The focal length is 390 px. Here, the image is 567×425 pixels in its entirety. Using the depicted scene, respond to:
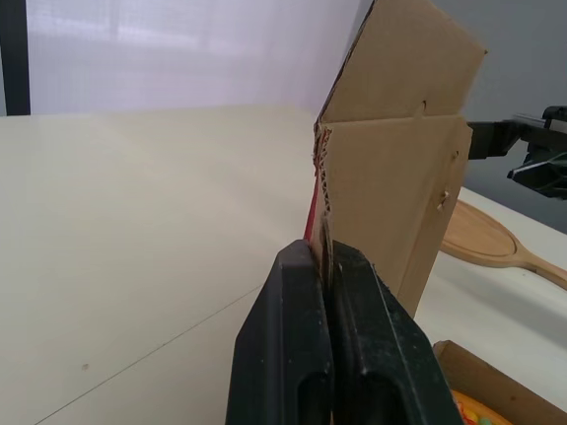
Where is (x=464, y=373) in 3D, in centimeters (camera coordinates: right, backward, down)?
(13.0, -27.6, 11.6)

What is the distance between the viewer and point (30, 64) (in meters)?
0.671

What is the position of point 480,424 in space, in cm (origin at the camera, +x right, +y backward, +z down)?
(12.6, -24.4, 13.5)

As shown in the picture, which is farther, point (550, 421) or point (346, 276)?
point (550, 421)

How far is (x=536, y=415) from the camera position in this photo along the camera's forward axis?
0.255 metres

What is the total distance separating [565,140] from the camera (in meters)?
0.263

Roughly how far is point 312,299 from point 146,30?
859mm

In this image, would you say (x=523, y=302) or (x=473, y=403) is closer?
(x=473, y=403)

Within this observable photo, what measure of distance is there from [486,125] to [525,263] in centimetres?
31.9

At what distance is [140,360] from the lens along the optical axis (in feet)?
0.810

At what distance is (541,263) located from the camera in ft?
1.722

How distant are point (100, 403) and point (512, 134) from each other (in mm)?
332

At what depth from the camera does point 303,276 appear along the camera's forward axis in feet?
0.237

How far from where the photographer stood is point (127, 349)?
250 mm

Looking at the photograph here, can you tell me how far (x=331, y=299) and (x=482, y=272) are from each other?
47.8 centimetres

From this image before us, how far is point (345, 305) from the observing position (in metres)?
0.066

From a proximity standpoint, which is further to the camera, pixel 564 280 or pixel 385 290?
pixel 564 280

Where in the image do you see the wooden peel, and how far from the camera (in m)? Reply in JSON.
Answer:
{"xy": [496, 245], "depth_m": 0.542}
